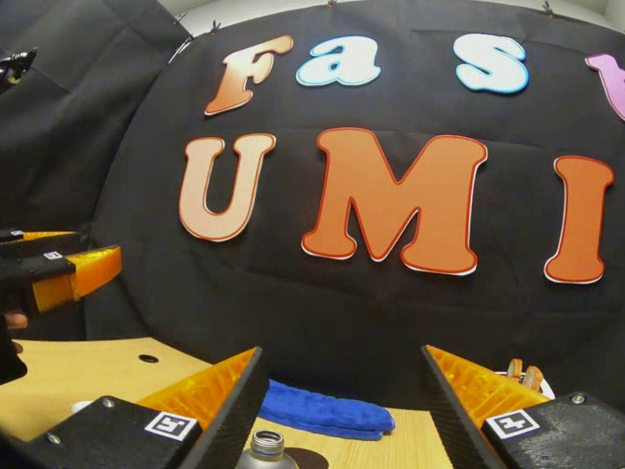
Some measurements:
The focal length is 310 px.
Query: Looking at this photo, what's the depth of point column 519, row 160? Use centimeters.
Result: 45.2 cm.
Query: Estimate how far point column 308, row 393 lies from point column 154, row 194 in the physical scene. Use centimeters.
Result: 72.9 cm.
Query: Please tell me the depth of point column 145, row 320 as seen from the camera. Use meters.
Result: 0.765 m.
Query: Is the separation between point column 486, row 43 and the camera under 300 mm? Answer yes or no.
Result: No.
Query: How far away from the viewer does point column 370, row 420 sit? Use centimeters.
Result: 45.4 cm.
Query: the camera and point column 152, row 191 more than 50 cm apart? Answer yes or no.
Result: Yes.
